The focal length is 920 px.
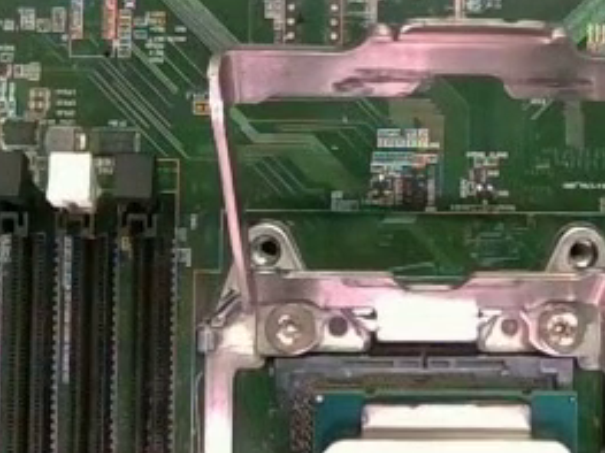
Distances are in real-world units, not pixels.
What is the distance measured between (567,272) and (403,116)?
0.132 ft

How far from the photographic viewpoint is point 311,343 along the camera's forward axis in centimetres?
16.0

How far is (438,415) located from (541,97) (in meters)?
0.058

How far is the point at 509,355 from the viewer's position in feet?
0.522

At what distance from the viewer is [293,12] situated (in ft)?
0.528

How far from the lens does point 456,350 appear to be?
6.28 inches

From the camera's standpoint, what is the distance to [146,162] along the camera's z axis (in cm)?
14.8

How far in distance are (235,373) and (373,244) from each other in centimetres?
3.3

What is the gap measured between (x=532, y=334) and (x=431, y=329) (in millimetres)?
18

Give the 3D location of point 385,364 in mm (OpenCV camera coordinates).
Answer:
(15, 24, 160)

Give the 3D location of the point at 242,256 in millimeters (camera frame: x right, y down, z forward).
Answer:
(-10, 5, 160)

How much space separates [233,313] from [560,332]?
57 millimetres

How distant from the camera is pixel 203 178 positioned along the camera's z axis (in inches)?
6.44

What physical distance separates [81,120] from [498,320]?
0.265ft

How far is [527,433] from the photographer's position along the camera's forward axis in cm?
15.1

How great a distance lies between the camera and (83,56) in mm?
163

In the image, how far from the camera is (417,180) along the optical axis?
0.162m

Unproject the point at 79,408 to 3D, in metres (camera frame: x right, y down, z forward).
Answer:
(-0.038, 0.031, 0.165)
